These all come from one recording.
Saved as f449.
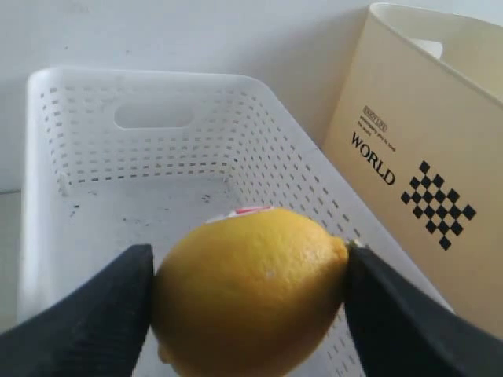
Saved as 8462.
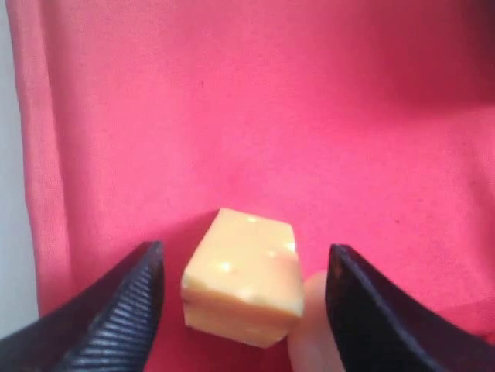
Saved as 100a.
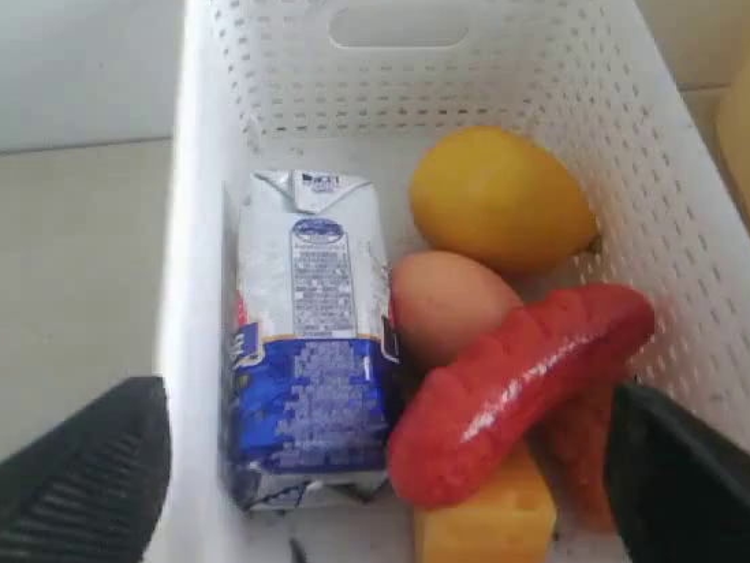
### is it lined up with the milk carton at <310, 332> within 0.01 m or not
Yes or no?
No.

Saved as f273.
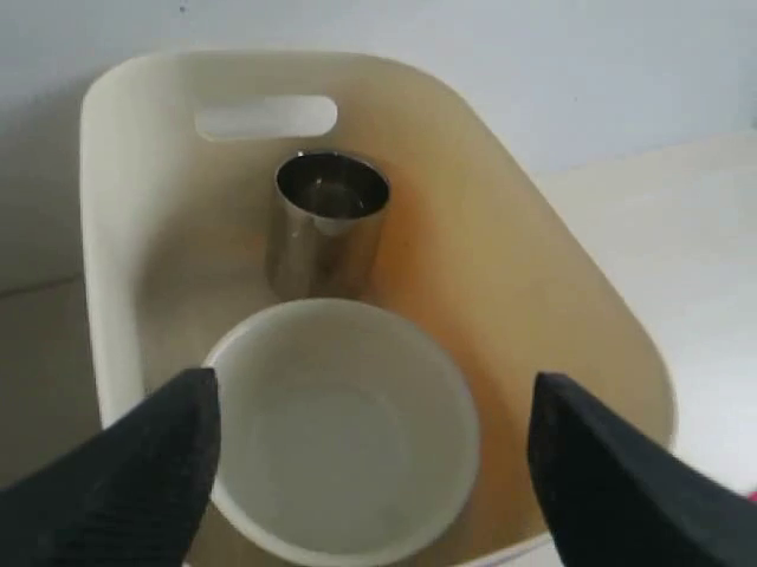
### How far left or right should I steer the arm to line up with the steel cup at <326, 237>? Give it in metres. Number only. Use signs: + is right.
-0.03

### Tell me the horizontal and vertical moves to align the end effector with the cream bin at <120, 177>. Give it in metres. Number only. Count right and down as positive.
(-0.12, -0.01)

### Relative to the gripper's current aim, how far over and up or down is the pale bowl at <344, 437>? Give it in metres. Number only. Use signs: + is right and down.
(-0.02, 0.10)

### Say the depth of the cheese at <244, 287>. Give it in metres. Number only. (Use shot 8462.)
0.11

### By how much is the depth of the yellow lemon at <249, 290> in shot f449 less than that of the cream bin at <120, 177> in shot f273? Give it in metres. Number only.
0.17

